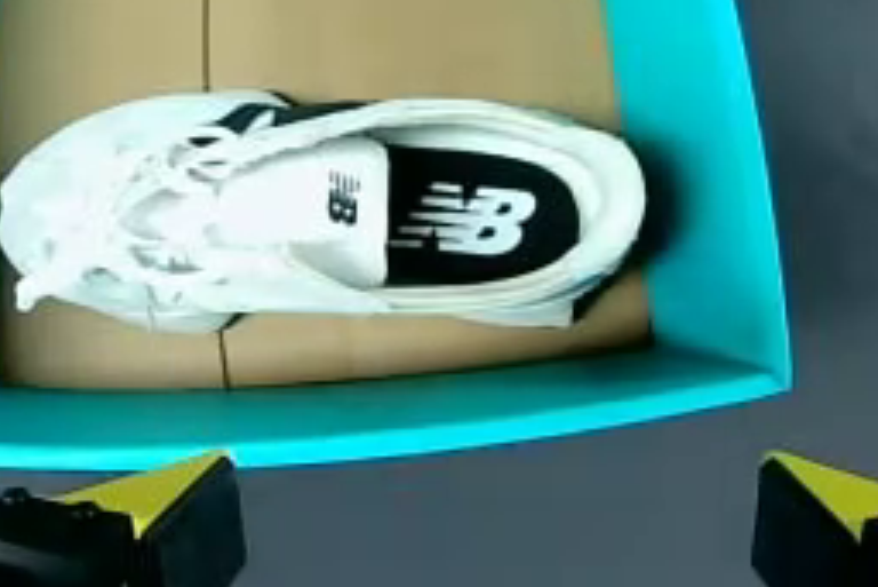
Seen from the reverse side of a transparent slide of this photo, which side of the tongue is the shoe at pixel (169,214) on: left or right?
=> Right
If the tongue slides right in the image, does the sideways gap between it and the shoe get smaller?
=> No
